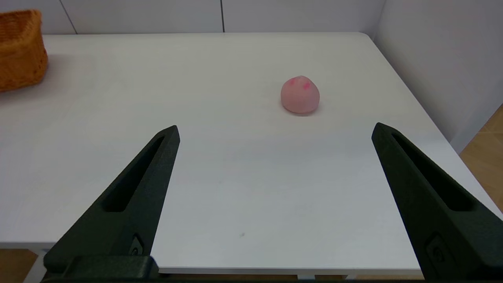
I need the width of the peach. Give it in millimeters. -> 60 millimeters
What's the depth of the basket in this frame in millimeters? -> 416 millimeters
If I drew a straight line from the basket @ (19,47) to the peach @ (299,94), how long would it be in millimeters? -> 463 millimeters
